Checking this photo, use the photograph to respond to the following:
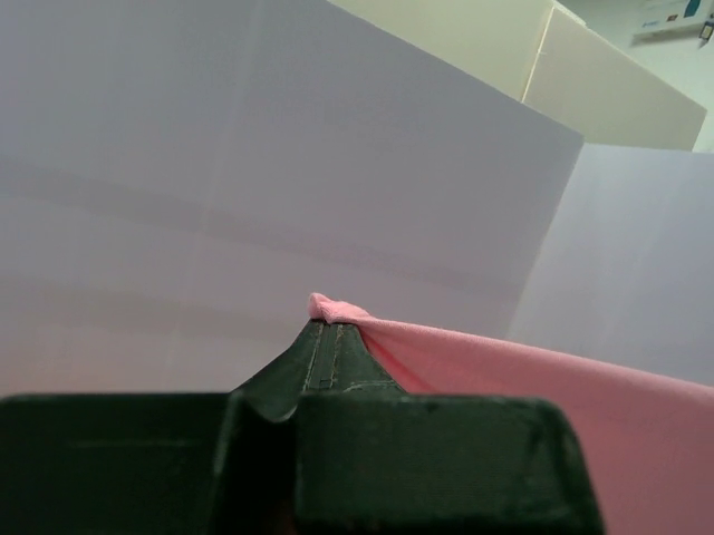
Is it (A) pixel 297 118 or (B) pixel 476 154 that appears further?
(B) pixel 476 154

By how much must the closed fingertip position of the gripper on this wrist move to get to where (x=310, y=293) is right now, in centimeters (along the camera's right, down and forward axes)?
(-7.3, 2.8, 75.6)

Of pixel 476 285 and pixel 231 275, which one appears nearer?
pixel 231 275

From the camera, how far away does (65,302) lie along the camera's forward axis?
0.73 m

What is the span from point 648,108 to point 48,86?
144.1cm

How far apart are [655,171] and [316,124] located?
0.72 m

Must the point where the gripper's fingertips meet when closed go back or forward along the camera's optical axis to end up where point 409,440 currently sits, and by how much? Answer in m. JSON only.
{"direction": "back", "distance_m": 0.117}

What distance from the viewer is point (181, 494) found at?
30 mm

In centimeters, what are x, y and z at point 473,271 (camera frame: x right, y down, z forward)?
(30.2, -0.1, 105.9)

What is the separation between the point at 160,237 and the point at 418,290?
562mm

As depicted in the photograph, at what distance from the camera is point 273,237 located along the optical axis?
2.744 ft

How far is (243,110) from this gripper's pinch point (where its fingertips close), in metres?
0.68

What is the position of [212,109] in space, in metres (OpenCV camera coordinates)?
(-0.226, -0.269, 0.723)

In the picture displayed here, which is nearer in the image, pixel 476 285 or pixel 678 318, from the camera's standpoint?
pixel 678 318

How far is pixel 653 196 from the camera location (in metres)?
0.91

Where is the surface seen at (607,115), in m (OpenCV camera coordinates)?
(0.704, -0.426, 1.179)

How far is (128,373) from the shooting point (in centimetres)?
81.0

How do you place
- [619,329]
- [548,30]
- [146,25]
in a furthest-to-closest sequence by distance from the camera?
1. [548,30]
2. [619,329]
3. [146,25]

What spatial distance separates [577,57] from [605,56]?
97 mm

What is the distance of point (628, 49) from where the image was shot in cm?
177.6

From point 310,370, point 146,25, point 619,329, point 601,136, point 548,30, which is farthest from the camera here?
point 601,136

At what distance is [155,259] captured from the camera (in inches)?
30.08

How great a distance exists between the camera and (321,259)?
2.920ft

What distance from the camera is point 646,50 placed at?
1.71m

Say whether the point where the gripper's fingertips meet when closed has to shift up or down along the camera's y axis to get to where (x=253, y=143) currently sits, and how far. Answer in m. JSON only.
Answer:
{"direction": "up", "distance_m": 0.242}

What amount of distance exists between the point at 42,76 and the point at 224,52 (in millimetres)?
262

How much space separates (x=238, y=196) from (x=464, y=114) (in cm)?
49.8
